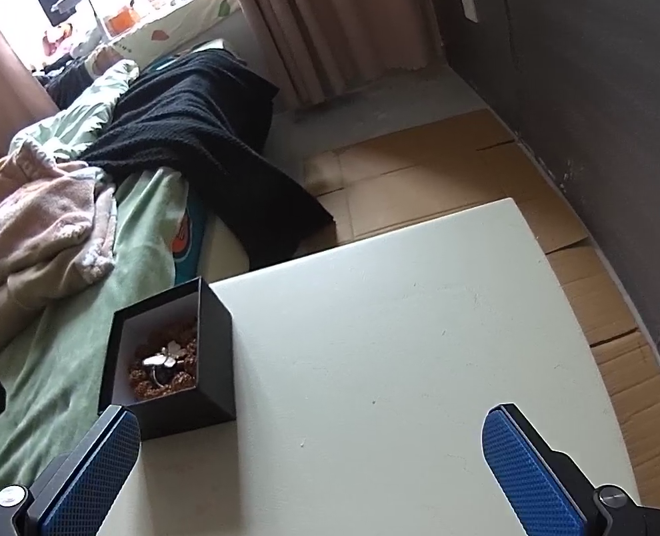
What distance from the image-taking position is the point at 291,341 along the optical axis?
345 millimetres

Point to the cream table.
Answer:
(403, 366)

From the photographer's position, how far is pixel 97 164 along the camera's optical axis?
0.68 meters

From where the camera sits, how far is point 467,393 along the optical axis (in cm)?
26.3

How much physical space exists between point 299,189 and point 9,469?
2.786 ft

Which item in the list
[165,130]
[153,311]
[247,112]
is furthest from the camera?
[247,112]

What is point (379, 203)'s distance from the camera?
1111mm

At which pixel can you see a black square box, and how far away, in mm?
(214,339), 326 mm

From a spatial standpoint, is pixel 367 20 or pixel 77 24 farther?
pixel 77 24

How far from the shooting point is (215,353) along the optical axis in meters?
0.32

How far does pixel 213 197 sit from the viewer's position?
2.645 ft

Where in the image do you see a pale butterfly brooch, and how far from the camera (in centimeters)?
(163, 353), 33.6 centimeters

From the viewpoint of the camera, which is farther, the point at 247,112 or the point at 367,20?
the point at 367,20

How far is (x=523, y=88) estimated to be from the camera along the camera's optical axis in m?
0.93

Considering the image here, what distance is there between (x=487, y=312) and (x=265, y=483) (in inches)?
8.23

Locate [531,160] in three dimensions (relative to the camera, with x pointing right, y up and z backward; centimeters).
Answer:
(56.7, 30.7, -103.5)

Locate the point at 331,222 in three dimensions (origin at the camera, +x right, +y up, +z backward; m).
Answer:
(0.003, 0.124, -1.103)

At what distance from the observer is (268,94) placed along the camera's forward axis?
3.929 feet

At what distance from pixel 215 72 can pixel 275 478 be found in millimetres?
1102

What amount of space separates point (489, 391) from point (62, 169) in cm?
77.8
